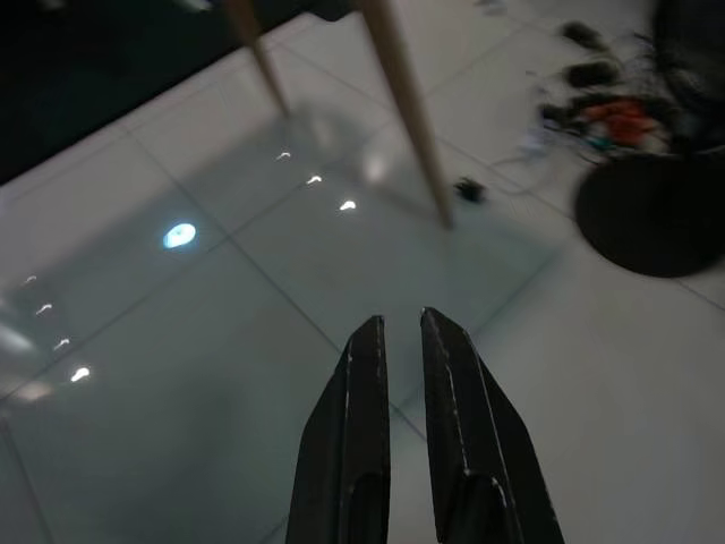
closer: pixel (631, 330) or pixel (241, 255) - pixel (631, 330)
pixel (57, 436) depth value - 856 mm
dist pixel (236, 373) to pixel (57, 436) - 348 mm
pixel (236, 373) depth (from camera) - 867 mm
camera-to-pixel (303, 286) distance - 948 mm
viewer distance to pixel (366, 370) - 86 mm
